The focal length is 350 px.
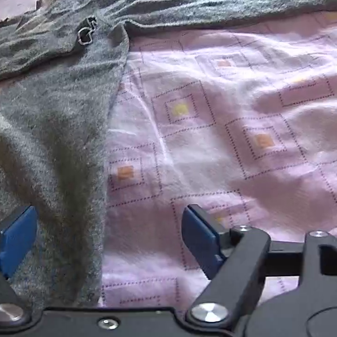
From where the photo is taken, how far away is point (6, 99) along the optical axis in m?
0.26

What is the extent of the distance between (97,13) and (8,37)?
119mm

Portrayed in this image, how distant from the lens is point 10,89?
0.27 meters

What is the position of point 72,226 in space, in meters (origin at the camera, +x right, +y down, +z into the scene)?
(-0.049, 0.030, 0.173)

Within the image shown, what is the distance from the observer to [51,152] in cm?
20.9

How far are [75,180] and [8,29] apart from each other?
0.32 m

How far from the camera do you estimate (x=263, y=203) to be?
164mm

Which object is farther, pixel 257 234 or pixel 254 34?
pixel 254 34

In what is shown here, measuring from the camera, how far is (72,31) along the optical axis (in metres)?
0.32

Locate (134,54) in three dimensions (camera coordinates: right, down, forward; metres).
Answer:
(-0.026, -0.094, 0.274)

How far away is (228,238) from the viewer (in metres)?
0.10

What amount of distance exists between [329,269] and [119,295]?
96 mm

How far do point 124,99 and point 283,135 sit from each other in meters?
0.11

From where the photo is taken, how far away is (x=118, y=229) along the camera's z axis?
0.559 feet

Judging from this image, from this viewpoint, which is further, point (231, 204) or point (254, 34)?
point (254, 34)

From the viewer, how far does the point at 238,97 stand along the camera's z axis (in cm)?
20.5

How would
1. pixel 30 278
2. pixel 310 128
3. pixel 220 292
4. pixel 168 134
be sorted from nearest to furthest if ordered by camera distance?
pixel 220 292
pixel 30 278
pixel 310 128
pixel 168 134

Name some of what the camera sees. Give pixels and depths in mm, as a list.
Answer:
- pink bedsheet (315,115): 185 mm
